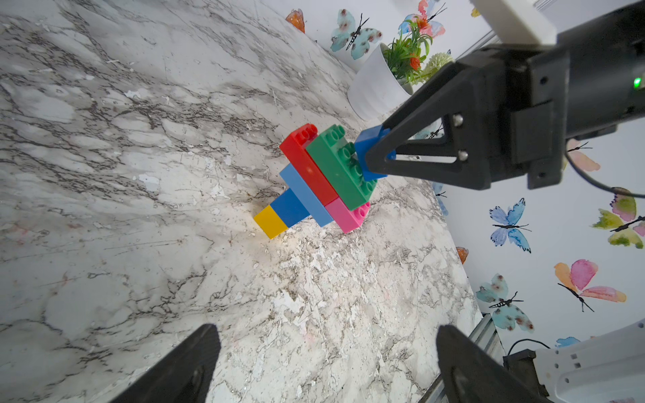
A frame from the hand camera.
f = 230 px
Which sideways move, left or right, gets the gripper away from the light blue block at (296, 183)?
Right

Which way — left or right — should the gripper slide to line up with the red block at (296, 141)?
Left

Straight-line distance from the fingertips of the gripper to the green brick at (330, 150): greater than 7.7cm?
Yes

